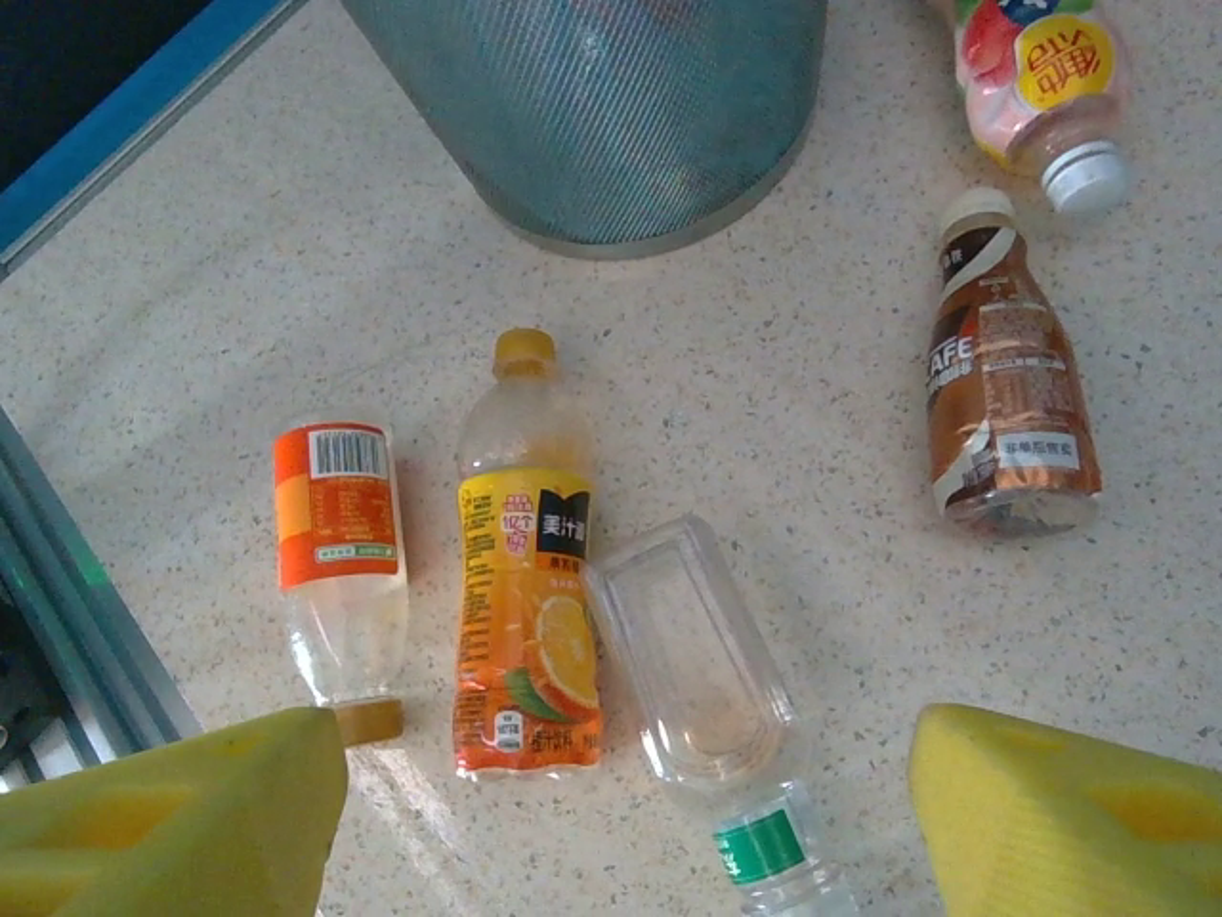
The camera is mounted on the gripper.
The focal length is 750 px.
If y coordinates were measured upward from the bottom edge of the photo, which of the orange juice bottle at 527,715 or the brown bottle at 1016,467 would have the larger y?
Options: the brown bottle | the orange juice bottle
the brown bottle
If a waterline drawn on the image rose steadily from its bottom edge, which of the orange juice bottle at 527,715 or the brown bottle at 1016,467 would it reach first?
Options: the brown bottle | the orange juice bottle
the orange juice bottle
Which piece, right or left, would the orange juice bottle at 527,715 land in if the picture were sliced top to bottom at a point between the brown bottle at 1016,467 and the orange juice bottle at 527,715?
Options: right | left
left
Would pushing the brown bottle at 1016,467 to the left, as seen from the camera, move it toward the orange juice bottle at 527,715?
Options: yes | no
yes
